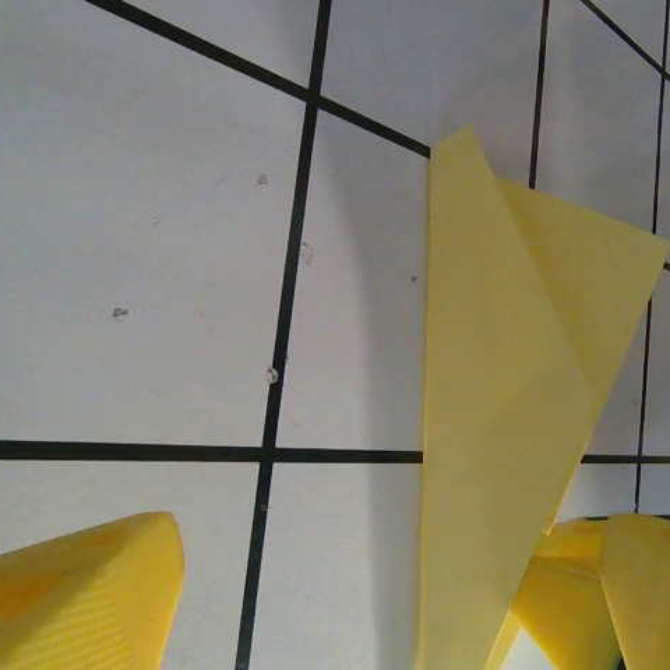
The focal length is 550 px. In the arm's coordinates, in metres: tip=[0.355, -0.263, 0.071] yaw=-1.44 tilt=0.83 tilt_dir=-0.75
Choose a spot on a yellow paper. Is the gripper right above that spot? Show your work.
Yellow paper: pixel (540, 285)
Going straight down, the gripper lands at: (233, 478)
Offset right in the picture ≈ 0.091 m
Offset up in the picture ≈ 0.054 m
Picture right, in the arm's axes = (cos(yaw), sin(yaw)) = (cos(-1.44), sin(-1.44)) = (0.130, -0.991)
Picture up, in the arm's axes = (-sin(yaw), cos(yaw)) = (0.991, 0.130)
Move = offset right × picture right + offset up × picture up = 0.091 × (0.130, -0.991) + 0.054 × (0.991, 0.130) = (0.065, -0.083) m
New position = tip + move = (0.355, -0.263) + (0.065, -0.083) = (0.420, -0.346) m
Distance to move = √(0.065² + (-0.083)²) = 0.105 m
Lined up (within 0.02 m)? 0.105 ≥ 0.02, so no
